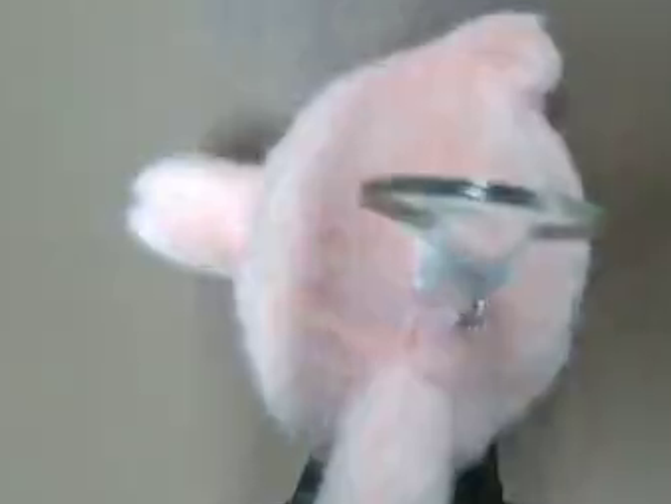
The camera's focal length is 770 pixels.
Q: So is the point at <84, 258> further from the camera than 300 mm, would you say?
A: no
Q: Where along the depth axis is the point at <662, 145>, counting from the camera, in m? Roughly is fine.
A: ~0.19 m
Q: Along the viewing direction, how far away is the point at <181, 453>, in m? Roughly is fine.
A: ~0.24 m
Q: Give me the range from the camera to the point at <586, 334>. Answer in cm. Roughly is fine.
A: ~21 cm
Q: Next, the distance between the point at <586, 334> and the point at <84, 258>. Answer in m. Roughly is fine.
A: ~0.14 m
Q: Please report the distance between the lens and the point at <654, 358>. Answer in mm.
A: ~204 mm
